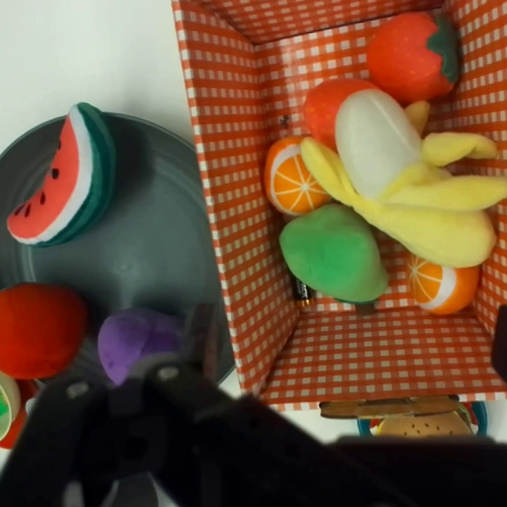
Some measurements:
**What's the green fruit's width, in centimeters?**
5.8 centimetres

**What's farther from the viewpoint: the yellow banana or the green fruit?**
the green fruit

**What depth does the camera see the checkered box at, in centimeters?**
35.0 centimetres

